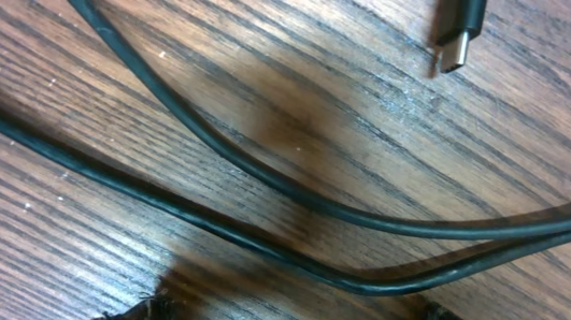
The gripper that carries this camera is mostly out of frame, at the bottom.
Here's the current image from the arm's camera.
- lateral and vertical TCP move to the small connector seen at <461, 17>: Right 3.7cm; up 7.4cm.
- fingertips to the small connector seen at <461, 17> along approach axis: 1.5cm.
